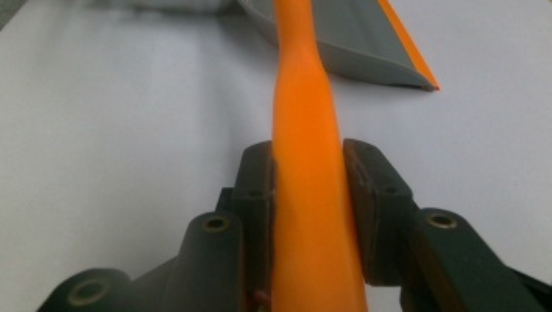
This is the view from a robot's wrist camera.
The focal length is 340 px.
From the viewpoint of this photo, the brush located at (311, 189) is 8 centimeters away.
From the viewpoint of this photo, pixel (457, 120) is 22 centimeters away.
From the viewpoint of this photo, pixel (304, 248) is 8 centimeters away.
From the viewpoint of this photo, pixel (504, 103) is 24 centimeters away.
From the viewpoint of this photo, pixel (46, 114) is 19 centimeters away.
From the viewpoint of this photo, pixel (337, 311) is 7 centimeters away.
